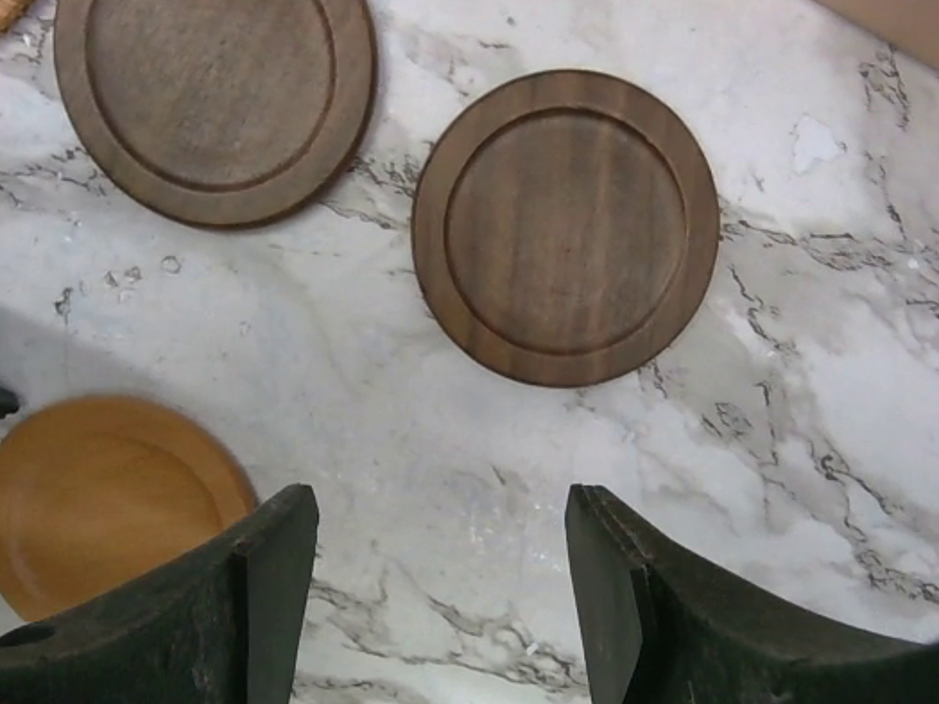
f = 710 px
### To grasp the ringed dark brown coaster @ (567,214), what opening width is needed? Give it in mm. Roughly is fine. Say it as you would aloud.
Eighty-eight millimetres.

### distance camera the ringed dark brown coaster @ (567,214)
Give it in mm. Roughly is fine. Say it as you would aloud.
Two hundred three millimetres.

